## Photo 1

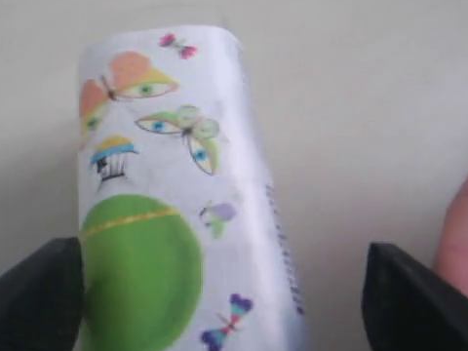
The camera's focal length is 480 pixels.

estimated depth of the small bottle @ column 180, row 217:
5.0 in
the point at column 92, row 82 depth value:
5.9 in
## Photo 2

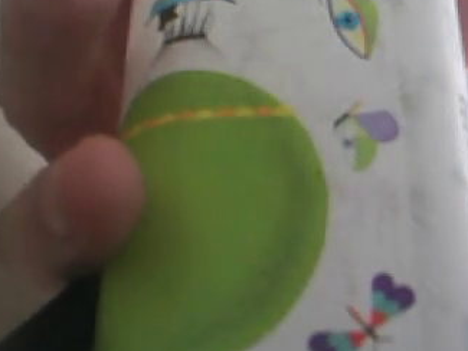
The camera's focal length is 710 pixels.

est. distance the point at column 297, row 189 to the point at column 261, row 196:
0.2 in
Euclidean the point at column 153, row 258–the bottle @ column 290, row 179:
0.8 in
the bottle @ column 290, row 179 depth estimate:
3.5 in
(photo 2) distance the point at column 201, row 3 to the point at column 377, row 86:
1.1 in
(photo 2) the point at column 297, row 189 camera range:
3.4 in
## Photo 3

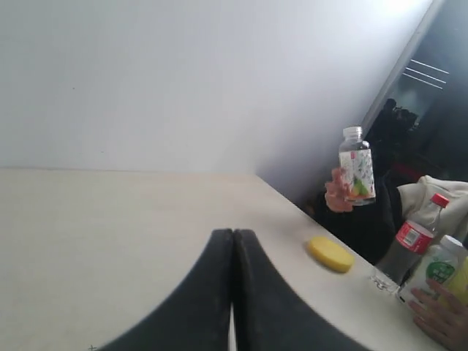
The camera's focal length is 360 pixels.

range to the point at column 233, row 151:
40.0 in
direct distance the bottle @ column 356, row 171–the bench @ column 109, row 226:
19.3 in
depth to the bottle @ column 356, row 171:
29.4 in
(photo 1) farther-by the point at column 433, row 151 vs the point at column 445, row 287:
4.9 in
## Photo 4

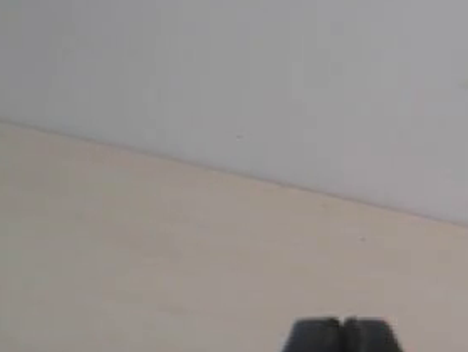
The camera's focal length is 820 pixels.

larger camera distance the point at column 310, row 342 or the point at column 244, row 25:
The point at column 244, row 25
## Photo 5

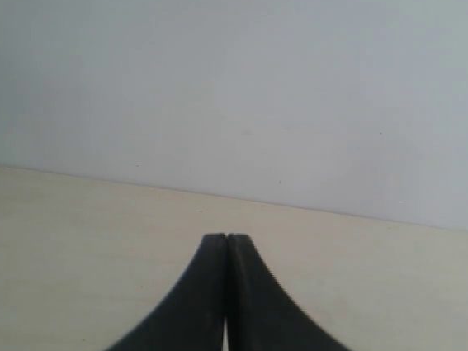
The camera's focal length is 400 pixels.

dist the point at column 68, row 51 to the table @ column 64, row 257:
11.9 in
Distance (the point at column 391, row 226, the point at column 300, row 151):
8.9 in
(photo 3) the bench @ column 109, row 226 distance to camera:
23.9 in
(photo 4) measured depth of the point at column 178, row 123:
27.4 in
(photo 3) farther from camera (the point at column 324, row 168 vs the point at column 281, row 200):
The point at column 324, row 168
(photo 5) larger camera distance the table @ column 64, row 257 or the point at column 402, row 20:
The point at column 402, row 20
